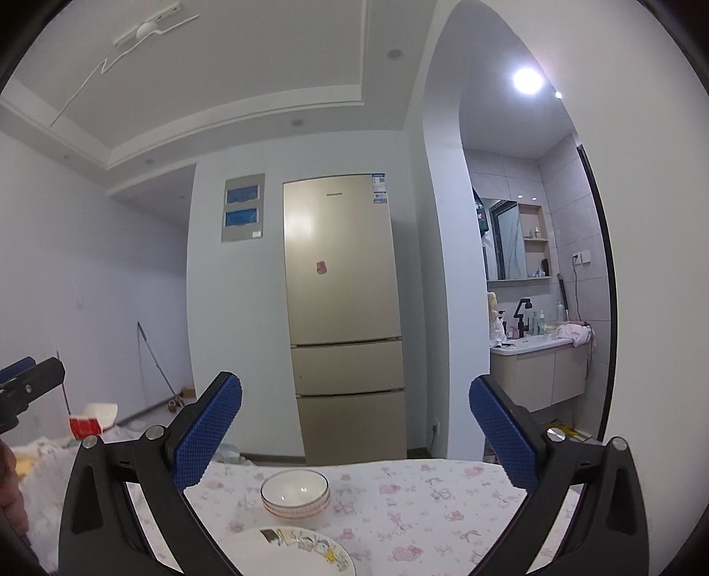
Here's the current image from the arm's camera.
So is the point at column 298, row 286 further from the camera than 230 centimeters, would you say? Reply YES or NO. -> NO
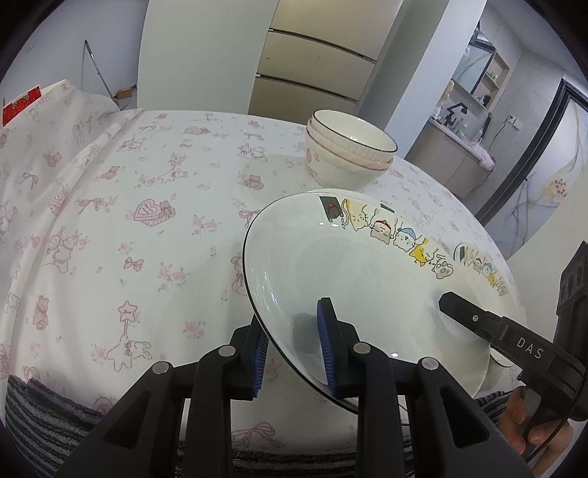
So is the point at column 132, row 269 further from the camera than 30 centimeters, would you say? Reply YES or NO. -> NO
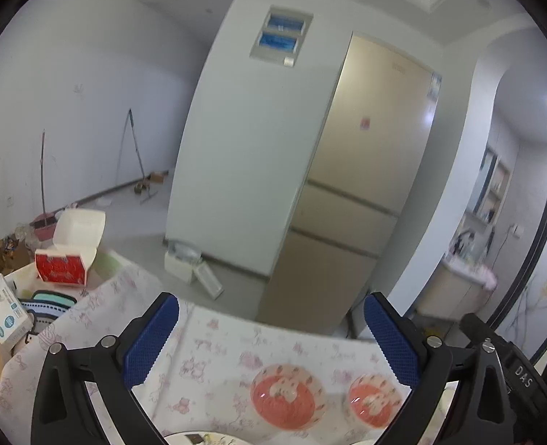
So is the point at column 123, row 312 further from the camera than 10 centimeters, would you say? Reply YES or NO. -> YES
